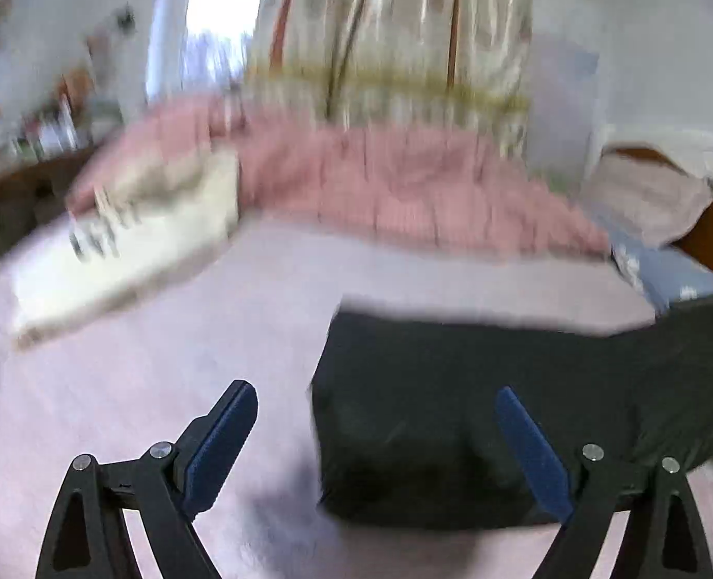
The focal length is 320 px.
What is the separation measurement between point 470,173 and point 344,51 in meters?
0.749

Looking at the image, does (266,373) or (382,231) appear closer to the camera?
(266,373)

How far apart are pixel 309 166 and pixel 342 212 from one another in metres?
0.159

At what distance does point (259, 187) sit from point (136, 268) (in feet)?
1.141

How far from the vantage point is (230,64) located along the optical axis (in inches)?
46.04

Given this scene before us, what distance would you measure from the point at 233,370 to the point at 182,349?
7.2 centimetres

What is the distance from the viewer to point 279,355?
323 millimetres

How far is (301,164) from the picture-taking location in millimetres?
674

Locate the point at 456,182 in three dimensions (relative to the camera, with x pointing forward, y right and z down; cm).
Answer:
(68.9, 23.2, -25.2)

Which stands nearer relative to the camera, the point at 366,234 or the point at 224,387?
the point at 224,387

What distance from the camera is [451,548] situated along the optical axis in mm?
159

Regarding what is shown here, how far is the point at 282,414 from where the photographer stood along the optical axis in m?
0.258

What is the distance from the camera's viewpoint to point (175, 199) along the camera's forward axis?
528 mm

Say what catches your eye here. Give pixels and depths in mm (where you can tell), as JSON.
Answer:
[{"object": "crumpled quilt", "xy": [376, 183], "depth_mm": 686}, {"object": "pink bed", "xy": [143, 390], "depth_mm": 249}, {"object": "puffer jacket", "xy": [427, 416]}, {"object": "folded cloth", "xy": [132, 240], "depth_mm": 402}]

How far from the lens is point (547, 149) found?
1175 millimetres

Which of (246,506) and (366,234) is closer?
(246,506)

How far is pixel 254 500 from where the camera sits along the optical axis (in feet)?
0.605

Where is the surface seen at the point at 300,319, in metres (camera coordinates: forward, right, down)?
(0.381, -0.068, 0.037)
